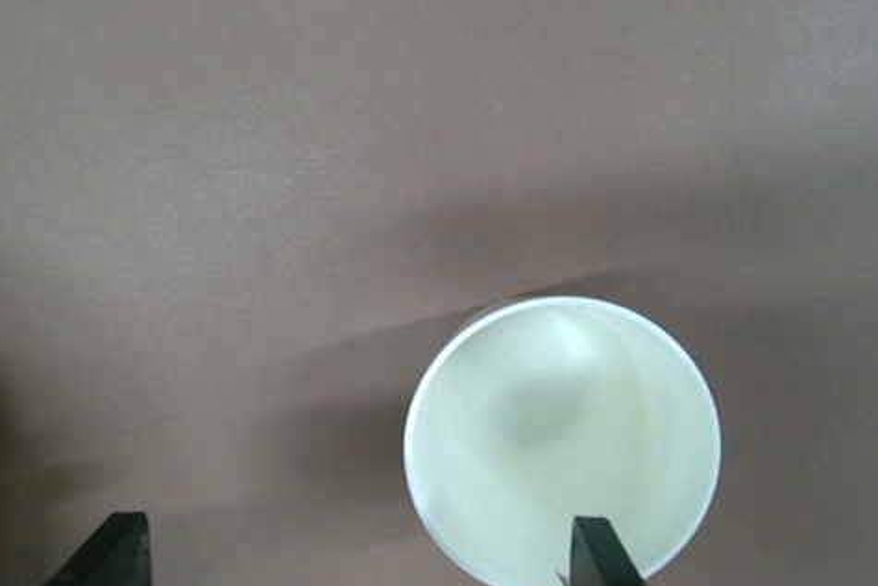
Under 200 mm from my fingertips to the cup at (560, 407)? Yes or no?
Yes
